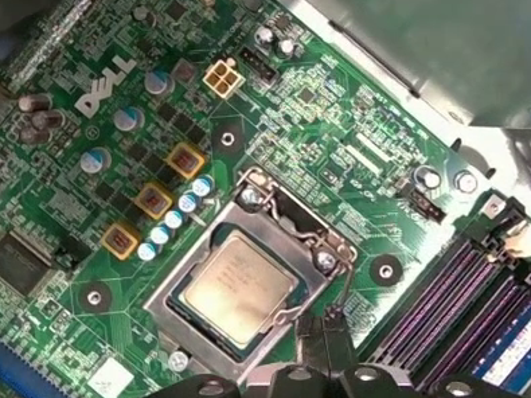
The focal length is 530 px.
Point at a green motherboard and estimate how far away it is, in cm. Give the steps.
Position in the image: (184, 81)
Endpoints: (46, 378), (323, 41)
Apparent span = √((323 - 46)² + (378 - 41)²) = 436 px
Actual span ≈ 15.9 cm
Distance = focal length × actual span / apparent span = 530 × 15.9 / 436 = 19.3 cm
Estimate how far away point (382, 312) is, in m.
0.20
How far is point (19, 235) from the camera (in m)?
0.19
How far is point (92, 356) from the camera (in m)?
0.19
